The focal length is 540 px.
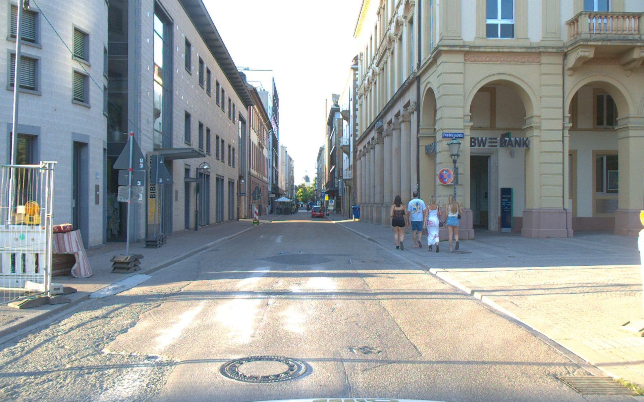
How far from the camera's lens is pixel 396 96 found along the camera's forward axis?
2906 cm

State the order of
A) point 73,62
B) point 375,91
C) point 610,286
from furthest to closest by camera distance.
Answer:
point 375,91 > point 73,62 > point 610,286

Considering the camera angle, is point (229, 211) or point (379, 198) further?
point (229, 211)

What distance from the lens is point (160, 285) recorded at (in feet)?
33.2

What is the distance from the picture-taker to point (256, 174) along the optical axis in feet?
218

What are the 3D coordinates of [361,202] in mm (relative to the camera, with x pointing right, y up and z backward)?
(3118, -424, -49246)

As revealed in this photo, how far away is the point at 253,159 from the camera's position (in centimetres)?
6404

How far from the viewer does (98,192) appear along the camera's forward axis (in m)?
17.1

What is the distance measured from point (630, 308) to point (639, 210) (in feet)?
53.0

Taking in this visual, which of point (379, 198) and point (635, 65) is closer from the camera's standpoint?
point (635, 65)

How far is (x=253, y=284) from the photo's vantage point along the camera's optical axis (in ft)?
32.2

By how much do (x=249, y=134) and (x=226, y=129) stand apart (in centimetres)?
1678

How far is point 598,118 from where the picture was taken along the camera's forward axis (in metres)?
31.3

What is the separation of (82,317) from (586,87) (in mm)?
24620

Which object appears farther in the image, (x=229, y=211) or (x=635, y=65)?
(x=229, y=211)

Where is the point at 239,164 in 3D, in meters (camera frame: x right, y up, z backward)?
(-8.43, 3.00, -51.95)

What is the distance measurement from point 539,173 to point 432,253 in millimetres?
7774

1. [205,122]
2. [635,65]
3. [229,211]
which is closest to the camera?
[635,65]

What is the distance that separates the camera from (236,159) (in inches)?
1888

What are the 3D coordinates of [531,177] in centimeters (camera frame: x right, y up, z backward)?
(807, 76, -2144)

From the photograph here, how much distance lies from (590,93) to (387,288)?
20528mm

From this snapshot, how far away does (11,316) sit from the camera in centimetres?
726

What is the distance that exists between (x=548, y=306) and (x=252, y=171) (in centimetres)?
5630
